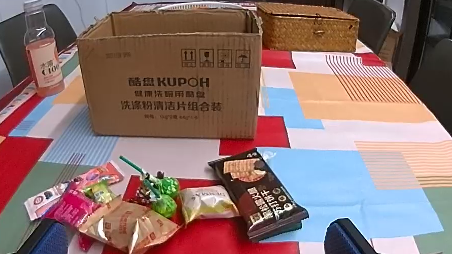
If you measured straight from the cardboard box @ (159, 74) to the long black snack bar @ (266, 207) with a ruler, what would you get?
=> Roughly 20.2 cm
Can you tell whether the cardboard box is broader than 9.6 cm? True or false?
=> True
